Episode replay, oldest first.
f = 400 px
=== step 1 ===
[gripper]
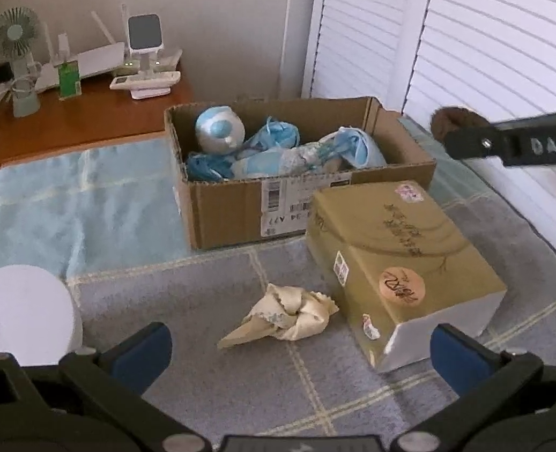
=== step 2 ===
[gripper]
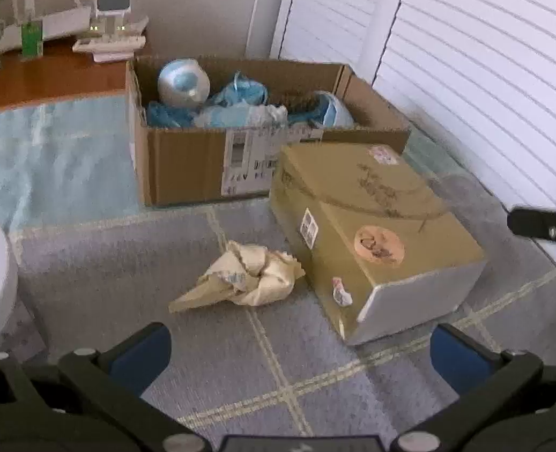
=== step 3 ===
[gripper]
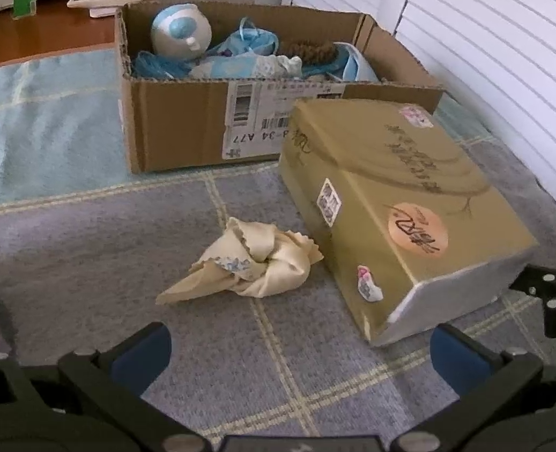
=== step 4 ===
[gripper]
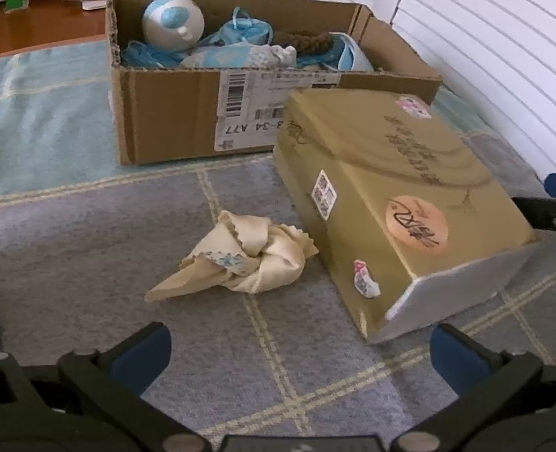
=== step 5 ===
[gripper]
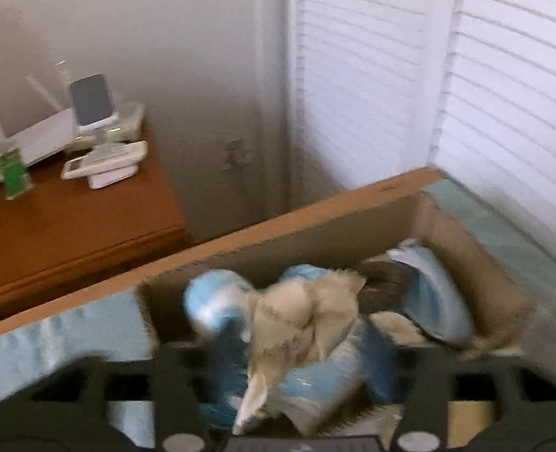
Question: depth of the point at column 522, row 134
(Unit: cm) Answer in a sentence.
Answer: Seen from the camera, the point at column 522, row 134 lies at a depth of 34.7 centimetres.

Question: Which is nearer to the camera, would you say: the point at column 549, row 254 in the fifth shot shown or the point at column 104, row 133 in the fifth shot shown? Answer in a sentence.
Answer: In the comparison between the point at column 549, row 254 in the fifth shot shown and the point at column 104, row 133 in the fifth shot shown, the closer to the camera is the point at column 549, row 254 in the fifth shot shown.

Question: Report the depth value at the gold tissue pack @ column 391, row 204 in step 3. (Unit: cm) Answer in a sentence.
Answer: The depth at the gold tissue pack @ column 391, row 204 in step 3 is 17.4 centimetres.

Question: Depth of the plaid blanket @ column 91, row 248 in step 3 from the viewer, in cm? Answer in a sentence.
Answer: The plaid blanket @ column 91, row 248 in step 3 sits 20.3 centimetres from the camera.

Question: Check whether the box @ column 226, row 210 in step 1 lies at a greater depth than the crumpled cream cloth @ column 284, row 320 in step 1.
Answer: Yes

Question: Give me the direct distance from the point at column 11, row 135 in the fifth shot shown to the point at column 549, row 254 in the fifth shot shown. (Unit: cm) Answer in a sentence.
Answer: The straight-line distance between the point at column 11, row 135 in the fifth shot shown and the point at column 549, row 254 in the fifth shot shown is 91.6 centimetres.

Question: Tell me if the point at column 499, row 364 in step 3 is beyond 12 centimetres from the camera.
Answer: No

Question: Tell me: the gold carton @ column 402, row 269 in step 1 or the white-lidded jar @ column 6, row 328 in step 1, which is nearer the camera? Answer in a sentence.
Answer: Of the gold carton @ column 402, row 269 in step 1 and the white-lidded jar @ column 6, row 328 in step 1, the lower depth value goes to the white-lidded jar.

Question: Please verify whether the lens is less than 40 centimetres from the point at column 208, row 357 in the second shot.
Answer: Yes

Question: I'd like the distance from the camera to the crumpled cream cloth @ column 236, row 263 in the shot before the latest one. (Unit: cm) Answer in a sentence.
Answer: From the lens, the crumpled cream cloth @ column 236, row 263 in the shot before the latest one is about 17.5 centimetres away.

